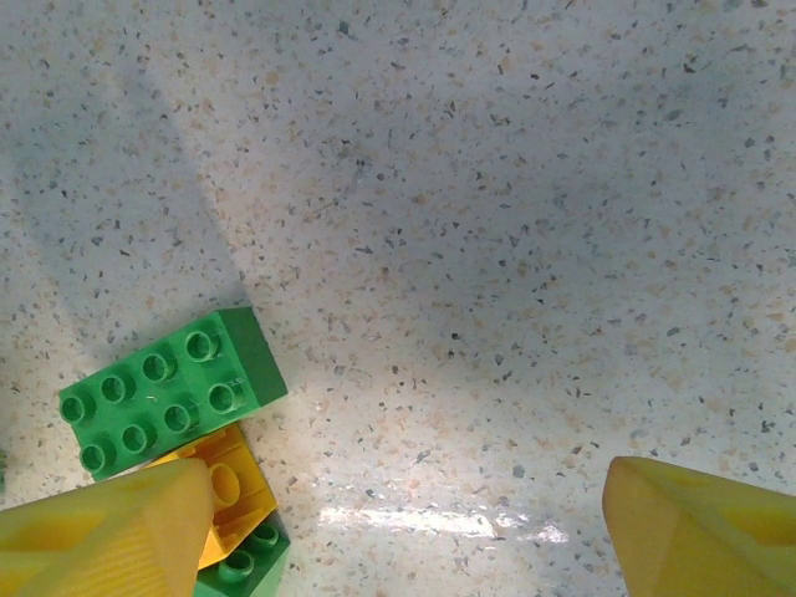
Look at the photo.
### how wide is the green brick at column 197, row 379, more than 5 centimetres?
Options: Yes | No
No

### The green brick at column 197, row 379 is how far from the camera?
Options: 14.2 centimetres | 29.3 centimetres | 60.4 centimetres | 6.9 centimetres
14.2 centimetres

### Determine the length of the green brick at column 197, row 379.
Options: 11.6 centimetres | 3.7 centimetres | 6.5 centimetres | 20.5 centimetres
6.5 centimetres

